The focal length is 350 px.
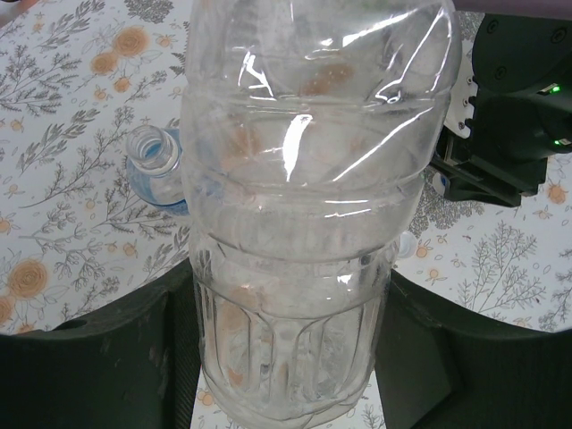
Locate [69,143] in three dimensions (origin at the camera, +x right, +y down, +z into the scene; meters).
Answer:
(-0.241, -0.081, 0.392)

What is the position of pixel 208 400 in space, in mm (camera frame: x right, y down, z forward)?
(-70, 177, 331)

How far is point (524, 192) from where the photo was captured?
0.280 metres

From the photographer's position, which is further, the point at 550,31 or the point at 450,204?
the point at 450,204

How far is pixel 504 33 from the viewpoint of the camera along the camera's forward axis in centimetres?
18.0

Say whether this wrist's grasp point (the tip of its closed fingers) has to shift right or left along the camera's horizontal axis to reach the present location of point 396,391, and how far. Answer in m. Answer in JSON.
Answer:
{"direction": "right", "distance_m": 0.030}

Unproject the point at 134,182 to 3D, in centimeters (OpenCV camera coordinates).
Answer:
(-10.8, -2.4, 25.5)

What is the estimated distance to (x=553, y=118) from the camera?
21.9 centimetres

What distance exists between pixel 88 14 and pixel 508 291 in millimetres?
578

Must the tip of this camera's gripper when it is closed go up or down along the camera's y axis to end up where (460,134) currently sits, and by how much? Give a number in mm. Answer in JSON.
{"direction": "up", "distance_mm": 78}

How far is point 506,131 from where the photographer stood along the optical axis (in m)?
0.245

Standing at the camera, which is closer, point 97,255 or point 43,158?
point 97,255

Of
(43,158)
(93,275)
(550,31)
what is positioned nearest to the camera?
(550,31)

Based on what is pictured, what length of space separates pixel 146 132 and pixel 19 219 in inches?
9.79

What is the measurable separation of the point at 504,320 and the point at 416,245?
11.2 centimetres

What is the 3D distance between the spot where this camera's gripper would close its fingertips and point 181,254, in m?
0.239

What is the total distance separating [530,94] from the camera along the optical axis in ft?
0.569

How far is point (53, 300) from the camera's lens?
354 mm

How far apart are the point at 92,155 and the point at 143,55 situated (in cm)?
13.5

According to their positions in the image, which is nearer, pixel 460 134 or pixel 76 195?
pixel 460 134

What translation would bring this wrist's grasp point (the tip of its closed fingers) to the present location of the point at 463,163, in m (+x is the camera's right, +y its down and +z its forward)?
(0.134, -0.058, 0.111)

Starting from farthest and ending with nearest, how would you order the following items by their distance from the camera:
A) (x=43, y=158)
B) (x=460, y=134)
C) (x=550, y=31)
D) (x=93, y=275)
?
(x=43, y=158)
(x=93, y=275)
(x=460, y=134)
(x=550, y=31)

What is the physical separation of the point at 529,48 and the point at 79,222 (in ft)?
1.327

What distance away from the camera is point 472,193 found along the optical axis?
0.335 meters

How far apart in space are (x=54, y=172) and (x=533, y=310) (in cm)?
52.5

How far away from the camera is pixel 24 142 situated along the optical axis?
393 millimetres

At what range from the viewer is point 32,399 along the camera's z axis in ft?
0.167
